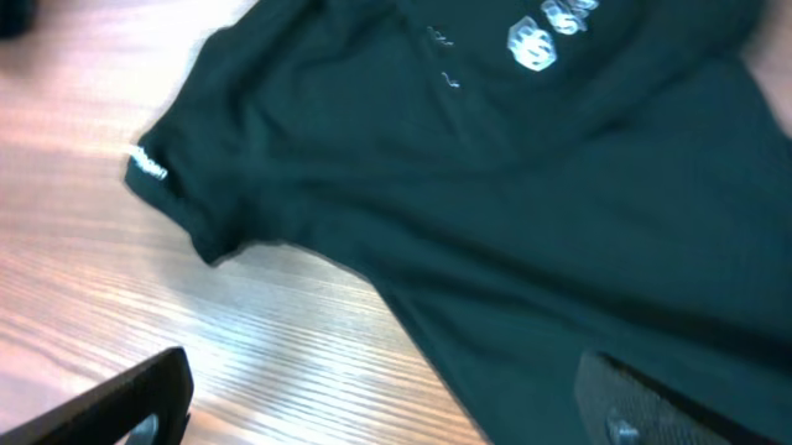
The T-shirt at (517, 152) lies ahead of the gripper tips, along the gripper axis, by 8 inches.
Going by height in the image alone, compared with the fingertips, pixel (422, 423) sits lower.
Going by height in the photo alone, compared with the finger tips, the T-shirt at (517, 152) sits higher.
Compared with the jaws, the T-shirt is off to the right.
